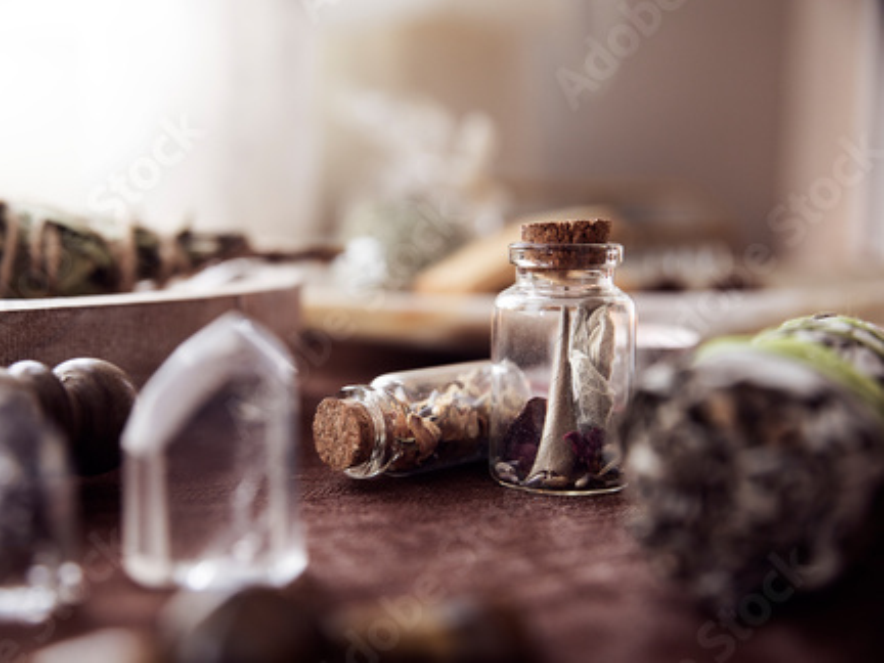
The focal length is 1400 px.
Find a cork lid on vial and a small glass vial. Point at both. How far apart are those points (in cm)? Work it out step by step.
Cork lid on vial: at (571, 240), depth: about 22.7 cm
Small glass vial: at (561, 363), depth: about 22.4 cm
Offset across the image: about 2.0 cm
Depth offset = 22.7 - 22.4 = 0.3 cm
Straight-line distance = sqrt(offset across the image^2 + depth offset^2) = sqrt(2.0^2 + 0.3^2) = 2.0 cm
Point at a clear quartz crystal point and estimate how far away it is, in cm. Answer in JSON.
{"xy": [215, 465], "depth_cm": 18.7}
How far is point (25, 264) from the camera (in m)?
0.263
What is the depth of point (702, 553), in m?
0.177
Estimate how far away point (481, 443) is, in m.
0.242
